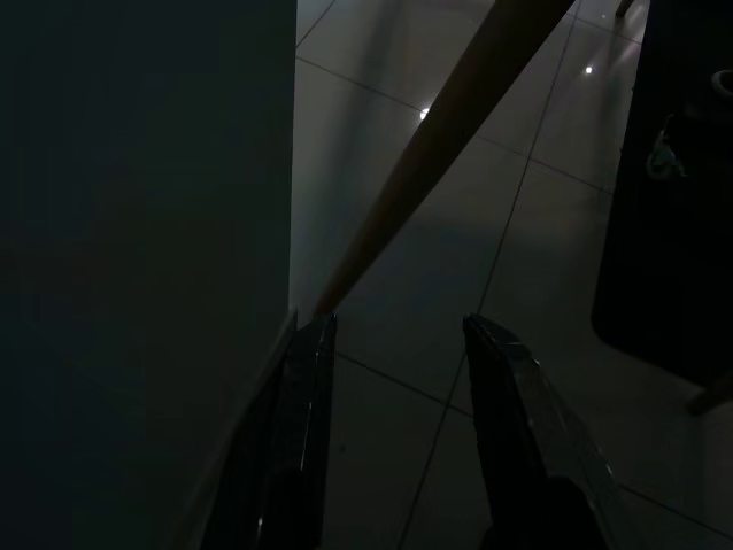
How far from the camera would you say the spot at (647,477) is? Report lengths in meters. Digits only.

0.780

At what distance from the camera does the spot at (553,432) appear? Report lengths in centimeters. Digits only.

7.0

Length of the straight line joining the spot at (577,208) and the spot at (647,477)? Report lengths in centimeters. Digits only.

53.9

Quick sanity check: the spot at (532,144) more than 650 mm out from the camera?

yes

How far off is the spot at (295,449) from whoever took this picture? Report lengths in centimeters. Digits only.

6.8

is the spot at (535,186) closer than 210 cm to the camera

yes

